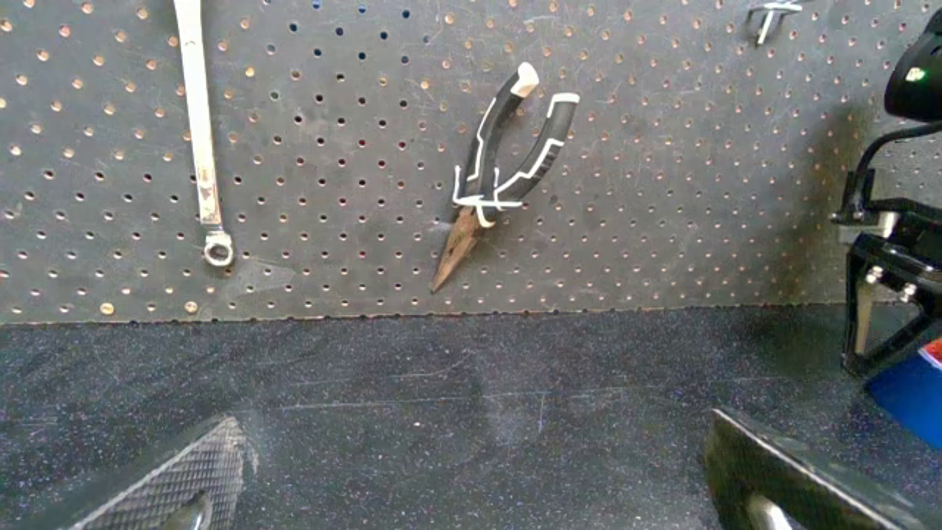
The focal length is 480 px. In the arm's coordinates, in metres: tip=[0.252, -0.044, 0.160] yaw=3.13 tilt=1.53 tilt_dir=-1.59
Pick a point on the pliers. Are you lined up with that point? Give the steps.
Pliers: at (486, 196)
Where the gripper would land if it went straight down: below the picture
Offset right in the picture: about 0.006 m
Offset up in the picture: about 0.234 m
Picture right, in the arm's axes = (cos(yaw), sin(yaw)) = (cos(3.13), sin(3.13)) = (-1.000, 0.012)
Picture up, in the arm's axes = (-sin(yaw), cos(yaw)) = (-0.012, -1.000)
Move = offset right * picture right + offset up * picture up = 0.006 * (-1.000, 0.012) + 0.234 * (-0.012, -1.000) = (-0.009, -0.234) m
New position = tip + move = (0.252, -0.044) + (-0.009, -0.234) = (0.243, -0.278) m
Distance to move = sqrt((-0.009)^2 + (-0.234)^2) = 0.234 m
Lined up (within 0.02 m)? 0.234 >= 0.02, so no
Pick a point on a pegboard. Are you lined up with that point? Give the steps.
Pegboard: at (671, 220)
Where the gripper would land if it went straight down: below the picture
Offset right in the picture: about 0.158 m
Offset up in the picture: about 0.291 m
Picture right, in the arm's axes = (cos(yaw), sin(yaw)) = (cos(3.13), sin(3.13)) = (-1.000, 0.012)
Picture up, in the arm's axes = (-sin(yaw), cos(yaw)) = (-0.012, -1.000)
Move = offset right * picture right + offset up * picture up = 0.158 * (-1.000, 0.012) + 0.291 * (-0.012, -1.000) = (-0.161, -0.289) m
New position = tip + move = (0.252, -0.044) + (-0.161, -0.289) = (0.091, -0.333) m
Distance to move = sqrt((-0.161)^2 + (-0.289)^2) = 0.331 m
Lined up (within 0.02 m)? 0.331 >= 0.02, so no
